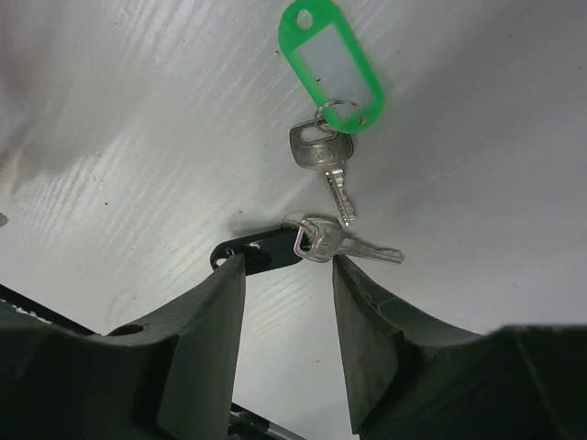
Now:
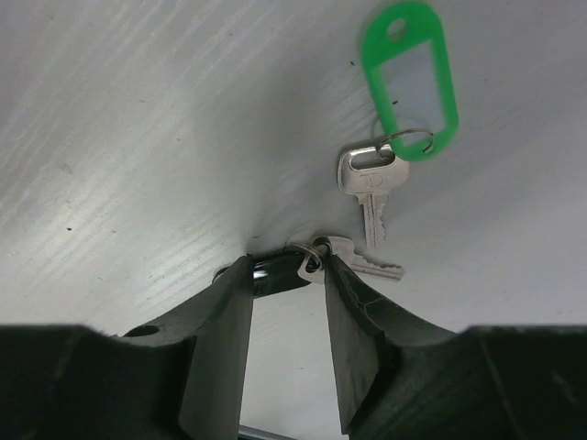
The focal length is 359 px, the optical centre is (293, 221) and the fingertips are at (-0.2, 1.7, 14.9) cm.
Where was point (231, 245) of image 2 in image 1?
[224, 219]
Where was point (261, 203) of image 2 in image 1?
[240, 180]
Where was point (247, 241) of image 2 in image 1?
[235, 216]
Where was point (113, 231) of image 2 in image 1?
[135, 206]
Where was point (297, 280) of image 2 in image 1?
[294, 256]
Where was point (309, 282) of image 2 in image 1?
[304, 258]
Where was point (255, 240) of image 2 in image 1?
[243, 215]
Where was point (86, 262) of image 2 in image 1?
[121, 233]
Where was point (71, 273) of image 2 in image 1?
[112, 242]
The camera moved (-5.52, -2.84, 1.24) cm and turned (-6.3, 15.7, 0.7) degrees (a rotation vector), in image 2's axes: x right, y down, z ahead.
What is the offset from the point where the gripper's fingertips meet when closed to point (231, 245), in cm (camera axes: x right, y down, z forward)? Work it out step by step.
Match in image 1: (224, 219)
Lens distortion: small
With the camera's turn undone = (224, 219) rotated by (6.3, -15.7, -0.7) degrees = (112, 179)
Shift in x = 112 − 231 = -119 px
Pixels from centre = 112 − 293 = -181 px
Depth = (focal length × move right − pixels from centre × move ahead) / shift = (359 × (-5.52) − (-181) × 1.24) / (-119) = (-1981.68 − (-224.44)) / (-119) = -1757.24 / (-119) = 14.8 cm
Right of the camera = (x − centre x) × depth / focal length = (231 − 293) × 14.8 / 359 = -2.6 cm
Down from the camera = (y − centre y) × depth / focal length = (245 − 221) × 14.8 / 359 = 1.0 cm
Offset = (right, down, depth) − fingertips = (-2.6, 1.0, 14.8) − (-0.2, 1.7, 14.9) = (-2.4, -0.7, -0.1) cm
Between the fingers? maybe
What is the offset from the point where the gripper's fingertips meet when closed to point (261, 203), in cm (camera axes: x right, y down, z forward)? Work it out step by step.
Match in image 1: (240, 180)
Lens distortion: small
With the camera's turn undone = (240, 180) rotated by (6.3, -15.7, -0.7) degrees = (129, 135)
Shift in x = 129 − 261 = -132 px
Pixels from centre = 129 − 293 = -164 px
Depth = (focal length × move right − pixels from centre × move ahead) / shift = (359 × (-5.52) − (-164) × 1.24) / (-132) = (-1981.68 − (-203.36)) / (-132) = -1778.32 / (-132) = 13.5 cm
Right of the camera = (x − centre x) × depth / focal length = (261 − 293) × 13.5 / 359 = -1.2 cm
Down from the camera = (y − centre y) × depth / focal length = (203 − 221) × 13.5 / 359 = -0.7 cm
Offset = (right, down, depth) − fingertips = (-1.2, -0.7, 13.5) − (-0.2, 1.7, 14.9) = (-1.0, -2.4, -1.4) cm
Between the fingers? no
